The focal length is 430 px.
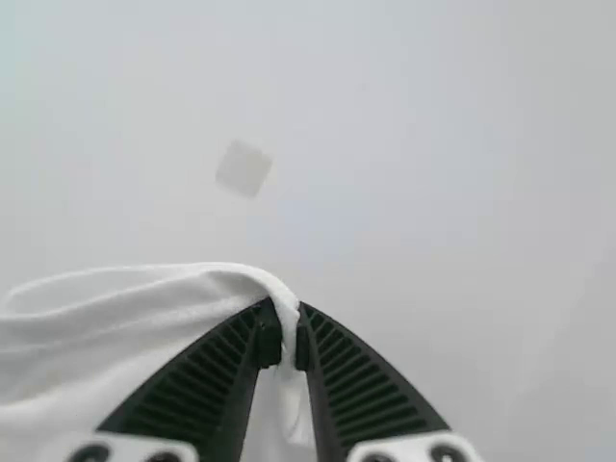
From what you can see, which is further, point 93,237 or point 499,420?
point 499,420

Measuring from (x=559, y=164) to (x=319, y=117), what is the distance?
306 mm

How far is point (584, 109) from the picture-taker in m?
0.528

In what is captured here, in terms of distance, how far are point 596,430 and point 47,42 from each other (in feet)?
2.877

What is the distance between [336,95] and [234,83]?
0.118 metres

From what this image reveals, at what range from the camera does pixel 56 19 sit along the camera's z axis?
0.448 metres

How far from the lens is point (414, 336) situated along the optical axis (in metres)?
0.595

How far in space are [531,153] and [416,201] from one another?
0.501 feet

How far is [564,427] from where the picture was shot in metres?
0.638

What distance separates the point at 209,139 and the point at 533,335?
0.503 metres

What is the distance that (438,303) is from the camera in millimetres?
583

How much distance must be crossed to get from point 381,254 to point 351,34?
0.266 metres

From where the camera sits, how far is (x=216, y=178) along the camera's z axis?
1.725 ft

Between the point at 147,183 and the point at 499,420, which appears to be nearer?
the point at 147,183

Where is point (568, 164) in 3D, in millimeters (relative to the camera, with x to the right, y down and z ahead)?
(313, -84, 545)

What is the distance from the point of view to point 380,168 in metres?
0.538

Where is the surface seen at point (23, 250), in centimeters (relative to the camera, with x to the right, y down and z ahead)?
(-35.8, 2.4, 53.0)

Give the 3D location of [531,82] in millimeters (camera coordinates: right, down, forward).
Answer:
(254, -177, 518)

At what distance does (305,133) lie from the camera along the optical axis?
521 millimetres

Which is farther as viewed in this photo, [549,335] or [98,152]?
[549,335]

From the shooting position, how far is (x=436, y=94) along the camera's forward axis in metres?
0.518
